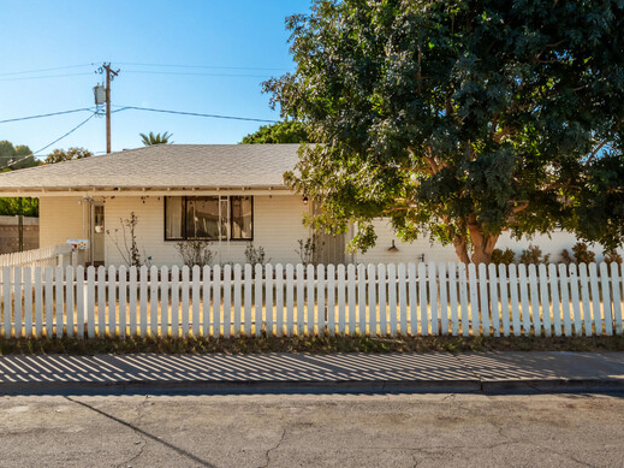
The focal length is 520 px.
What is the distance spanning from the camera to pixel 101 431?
184 inches

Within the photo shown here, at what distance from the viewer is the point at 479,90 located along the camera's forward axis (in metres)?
7.47

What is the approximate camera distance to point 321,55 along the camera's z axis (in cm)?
905

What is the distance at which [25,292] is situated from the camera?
768cm

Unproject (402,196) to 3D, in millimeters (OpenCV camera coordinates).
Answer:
(1801, -750, 10532)

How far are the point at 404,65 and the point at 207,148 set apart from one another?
13.0 meters

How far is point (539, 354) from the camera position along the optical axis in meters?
7.49

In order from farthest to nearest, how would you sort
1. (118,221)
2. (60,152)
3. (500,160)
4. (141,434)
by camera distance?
(60,152) → (118,221) → (500,160) → (141,434)

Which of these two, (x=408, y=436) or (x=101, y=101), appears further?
(x=101, y=101)

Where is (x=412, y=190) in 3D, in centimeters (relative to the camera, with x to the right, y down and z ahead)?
(195, -84, 1019)

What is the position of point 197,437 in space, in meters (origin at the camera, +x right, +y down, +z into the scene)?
(-1.01, 1.80, 4.58)

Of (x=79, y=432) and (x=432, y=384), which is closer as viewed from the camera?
(x=79, y=432)

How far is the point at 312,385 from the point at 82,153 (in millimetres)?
39947

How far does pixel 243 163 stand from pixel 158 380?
39.2ft

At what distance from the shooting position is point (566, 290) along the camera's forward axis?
8.38 metres

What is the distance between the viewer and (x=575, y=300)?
832 centimetres

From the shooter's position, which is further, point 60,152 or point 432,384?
point 60,152

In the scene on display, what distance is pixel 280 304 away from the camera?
8.10 meters

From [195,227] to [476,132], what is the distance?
10.1 m

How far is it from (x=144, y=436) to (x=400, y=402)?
2.70 m

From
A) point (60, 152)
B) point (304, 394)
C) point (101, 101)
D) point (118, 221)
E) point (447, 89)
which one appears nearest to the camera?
point (304, 394)

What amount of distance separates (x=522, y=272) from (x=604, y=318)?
1466mm

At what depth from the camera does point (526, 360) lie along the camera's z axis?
282 inches
